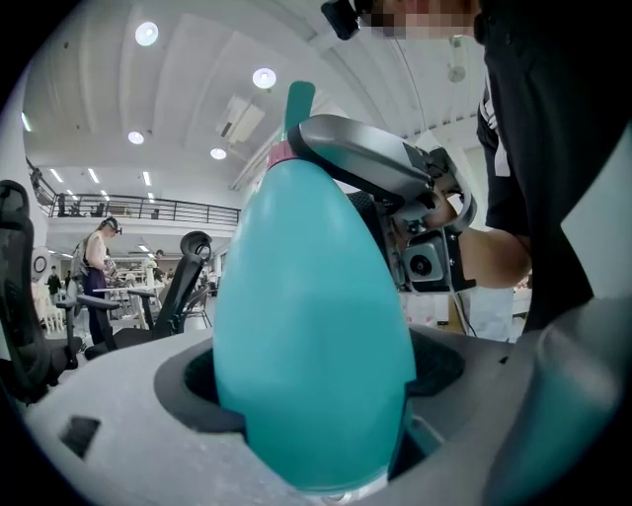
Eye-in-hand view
camera range to point (292, 149): 0.075 metres
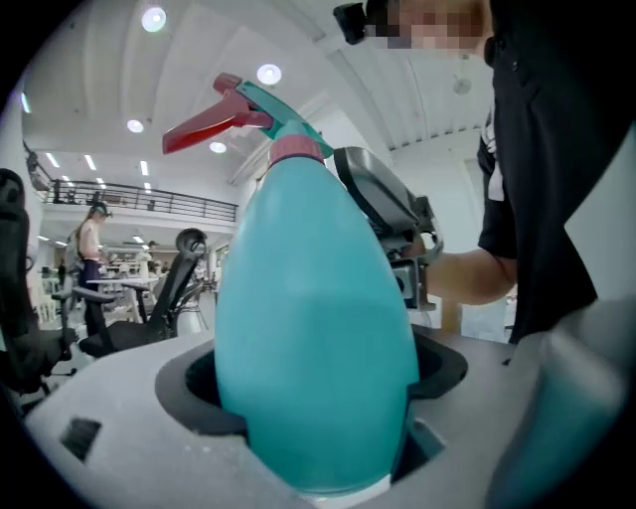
camera range to point (306, 113): 1.569 metres
